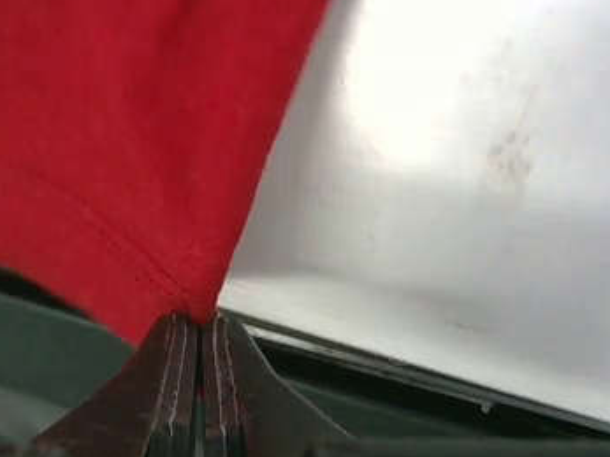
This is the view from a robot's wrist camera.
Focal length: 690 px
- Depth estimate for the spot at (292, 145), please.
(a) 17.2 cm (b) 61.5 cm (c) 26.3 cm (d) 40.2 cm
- (a) 17.2 cm
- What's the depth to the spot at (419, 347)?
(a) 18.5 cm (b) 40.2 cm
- (a) 18.5 cm
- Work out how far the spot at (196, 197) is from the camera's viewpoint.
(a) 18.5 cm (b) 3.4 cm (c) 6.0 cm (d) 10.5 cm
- (a) 18.5 cm
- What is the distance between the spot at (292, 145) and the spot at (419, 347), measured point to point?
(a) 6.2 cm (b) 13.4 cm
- (a) 6.2 cm
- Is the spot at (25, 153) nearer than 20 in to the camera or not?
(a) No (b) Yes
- (b) Yes
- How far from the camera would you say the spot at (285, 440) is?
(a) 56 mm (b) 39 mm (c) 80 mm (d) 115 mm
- (c) 80 mm
